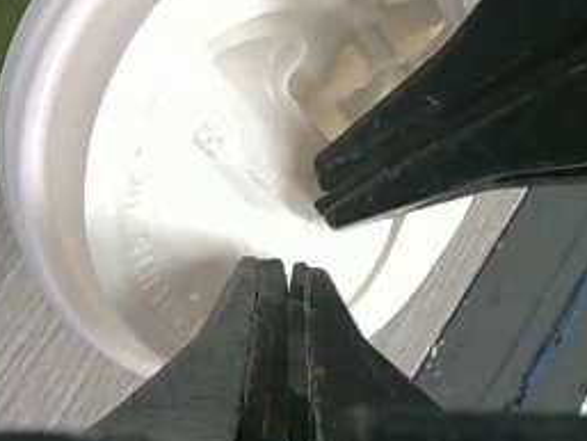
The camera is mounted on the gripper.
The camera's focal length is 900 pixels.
### Say the depth of the surface at (473, 327).
[1] 14 inches
[2] 10 inches
1

### Give me the depth of the surface at (69, 346).
[1] 5 inches
[2] 7 inches
[3] 10 inches
3

### How much farther than the surface at (263, 17) is the surface at (565, 213) from the camera?
[1] 9 inches
[2] 14 inches
[3] 22 inches
1

### What depth does the camera see the surface at (307, 113) at?
[1] 6 inches
[2] 1 inch
[3] 4 inches
[4] 2 inches
1

### What is the Euclidean distance between the surface at (69, 346) and the surface at (565, 213)?
[1] 8 inches
[2] 4 inches
1

### Quick sanity check: the surface at (510, 305) more than 5.8 inches out from the camera?
[1] No
[2] Yes
2

